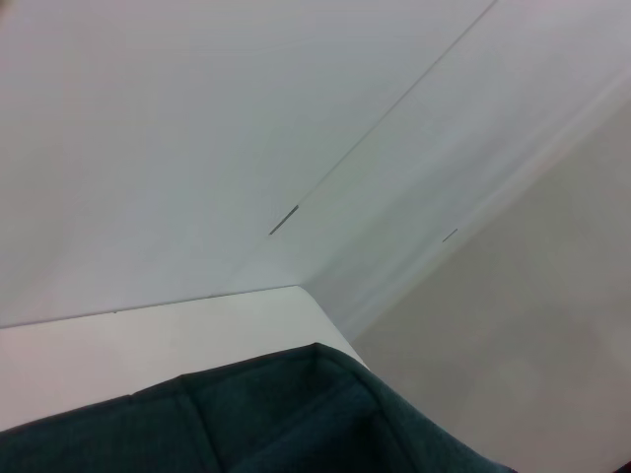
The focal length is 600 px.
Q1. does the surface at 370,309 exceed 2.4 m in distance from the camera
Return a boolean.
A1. False

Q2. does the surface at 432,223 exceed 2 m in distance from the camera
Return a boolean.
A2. False

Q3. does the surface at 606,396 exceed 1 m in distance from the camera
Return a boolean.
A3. True

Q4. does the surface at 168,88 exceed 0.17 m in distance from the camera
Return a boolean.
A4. True

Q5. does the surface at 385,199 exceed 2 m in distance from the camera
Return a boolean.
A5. False

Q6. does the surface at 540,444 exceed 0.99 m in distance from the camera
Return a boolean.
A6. True

